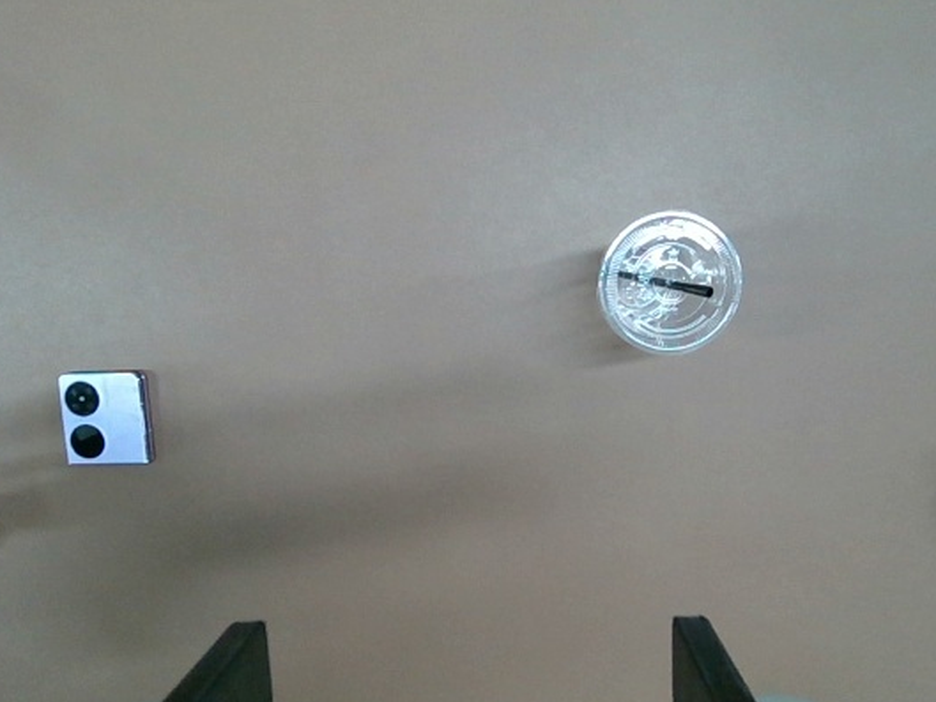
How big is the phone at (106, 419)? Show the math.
Real size: about 8.5 cm
Opposite edges: (106, 372), (106, 464)
Apparent size = 464 - 372 = 92 px
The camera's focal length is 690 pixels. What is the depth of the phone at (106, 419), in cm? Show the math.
Depth = focal length * real size / apparent size = 690 * 8.5 / 92 = 63.8 cm
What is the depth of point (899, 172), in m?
0.588
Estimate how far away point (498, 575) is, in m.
0.653
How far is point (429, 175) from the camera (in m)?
0.597
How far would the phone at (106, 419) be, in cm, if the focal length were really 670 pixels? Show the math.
Depth = focal length * real size / apparent size = 670 * 8.5 / 92 = 61.9 cm
